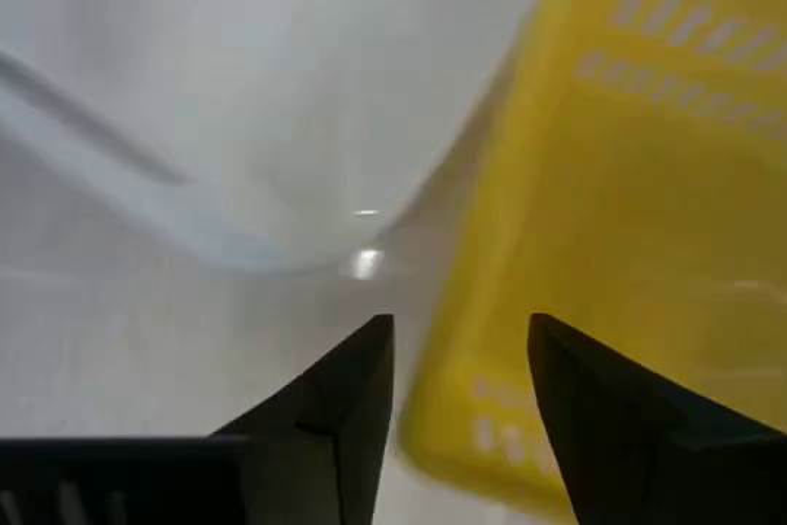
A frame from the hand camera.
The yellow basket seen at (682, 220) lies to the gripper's right.
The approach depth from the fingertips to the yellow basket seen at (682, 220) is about 42 mm.
